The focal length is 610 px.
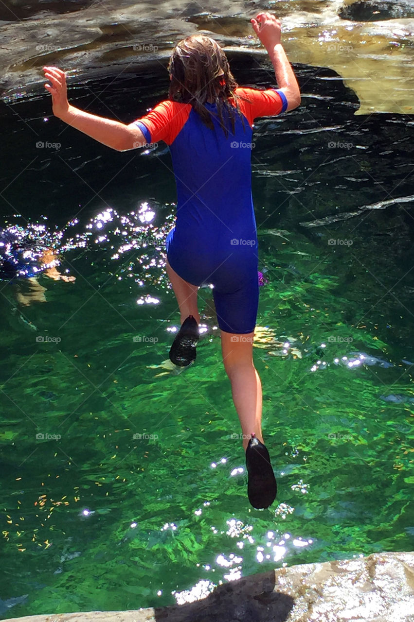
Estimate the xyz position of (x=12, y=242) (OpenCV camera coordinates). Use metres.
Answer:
(-1.83, -0.65, 5.77)

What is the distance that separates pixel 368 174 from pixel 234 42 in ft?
14.5

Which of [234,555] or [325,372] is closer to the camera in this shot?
[234,555]

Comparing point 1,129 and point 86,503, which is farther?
point 1,129

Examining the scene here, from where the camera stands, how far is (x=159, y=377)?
438 centimetres

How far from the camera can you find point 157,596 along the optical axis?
9.77ft

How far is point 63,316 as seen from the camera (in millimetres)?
4953

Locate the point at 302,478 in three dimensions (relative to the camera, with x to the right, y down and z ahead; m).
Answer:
(0.55, 0.97, 3.53)

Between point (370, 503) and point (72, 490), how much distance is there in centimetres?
169

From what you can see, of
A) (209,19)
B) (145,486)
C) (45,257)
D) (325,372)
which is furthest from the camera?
(209,19)

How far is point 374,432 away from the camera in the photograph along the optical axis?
383 cm

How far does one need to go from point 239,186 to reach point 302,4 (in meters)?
10.0

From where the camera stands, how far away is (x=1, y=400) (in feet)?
13.7

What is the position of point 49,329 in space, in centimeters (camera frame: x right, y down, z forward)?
(-123, 15, 481)

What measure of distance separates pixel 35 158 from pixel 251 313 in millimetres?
5013

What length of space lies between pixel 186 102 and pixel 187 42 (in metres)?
0.25

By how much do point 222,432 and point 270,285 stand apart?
5.61 feet

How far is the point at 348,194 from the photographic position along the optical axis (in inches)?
253

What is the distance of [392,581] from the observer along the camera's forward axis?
2.55m

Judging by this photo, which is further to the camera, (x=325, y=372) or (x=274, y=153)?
(x=274, y=153)

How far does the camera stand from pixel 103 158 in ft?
23.8

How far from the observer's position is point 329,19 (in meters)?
10.6

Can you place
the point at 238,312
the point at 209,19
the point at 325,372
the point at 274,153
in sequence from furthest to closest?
the point at 209,19 > the point at 274,153 > the point at 325,372 > the point at 238,312
